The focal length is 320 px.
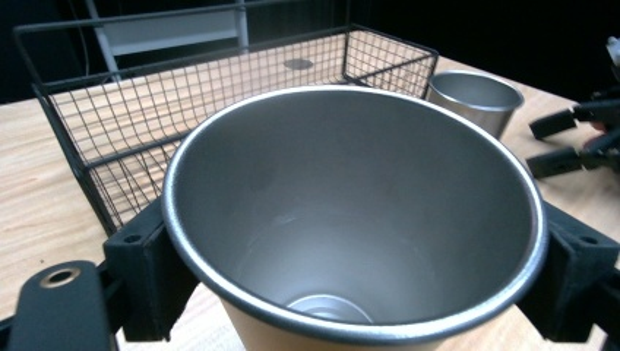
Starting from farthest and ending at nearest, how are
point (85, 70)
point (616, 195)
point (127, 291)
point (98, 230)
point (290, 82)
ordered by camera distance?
point (85, 70), point (290, 82), point (616, 195), point (98, 230), point (127, 291)

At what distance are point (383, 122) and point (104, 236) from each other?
0.773ft

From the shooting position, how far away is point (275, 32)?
228.8 centimetres

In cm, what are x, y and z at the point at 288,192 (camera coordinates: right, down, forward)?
(-0.7, 0.6, 11.2)

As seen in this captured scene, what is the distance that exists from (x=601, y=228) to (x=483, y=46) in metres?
1.06

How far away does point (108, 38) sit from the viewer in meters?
1.50

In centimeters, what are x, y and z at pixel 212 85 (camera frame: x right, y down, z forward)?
(-13.7, -12.8, 45.1)

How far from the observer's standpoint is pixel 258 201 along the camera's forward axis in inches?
4.06

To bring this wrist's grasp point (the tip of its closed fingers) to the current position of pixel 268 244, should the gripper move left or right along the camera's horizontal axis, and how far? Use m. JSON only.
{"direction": "left", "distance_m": 0.026}

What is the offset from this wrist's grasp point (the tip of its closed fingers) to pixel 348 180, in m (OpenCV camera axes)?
(0.003, -0.005, -0.002)

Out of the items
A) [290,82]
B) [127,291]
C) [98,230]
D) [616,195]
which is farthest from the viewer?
[290,82]

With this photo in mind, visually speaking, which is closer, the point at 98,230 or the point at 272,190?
the point at 272,190

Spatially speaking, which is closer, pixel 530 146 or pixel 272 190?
pixel 272 190

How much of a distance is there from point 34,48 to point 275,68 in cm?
136.4

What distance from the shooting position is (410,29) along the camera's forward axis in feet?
4.46

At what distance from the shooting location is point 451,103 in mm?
260

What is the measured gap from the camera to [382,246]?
0.393 feet

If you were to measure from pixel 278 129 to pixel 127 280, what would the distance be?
0.177ft

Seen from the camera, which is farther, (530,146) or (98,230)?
(530,146)

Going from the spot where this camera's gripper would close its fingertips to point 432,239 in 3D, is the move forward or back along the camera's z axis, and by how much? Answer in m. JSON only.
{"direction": "back", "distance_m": 0.018}

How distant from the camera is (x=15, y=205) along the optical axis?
25.7 cm

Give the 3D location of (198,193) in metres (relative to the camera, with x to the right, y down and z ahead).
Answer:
(-0.026, 0.005, 0.076)

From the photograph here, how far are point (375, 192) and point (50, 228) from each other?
0.26 metres

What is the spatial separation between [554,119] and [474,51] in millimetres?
946

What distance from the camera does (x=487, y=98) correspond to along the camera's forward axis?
11.85 inches

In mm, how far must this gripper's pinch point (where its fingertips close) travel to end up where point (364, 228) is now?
21

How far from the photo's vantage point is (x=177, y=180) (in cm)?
6.6
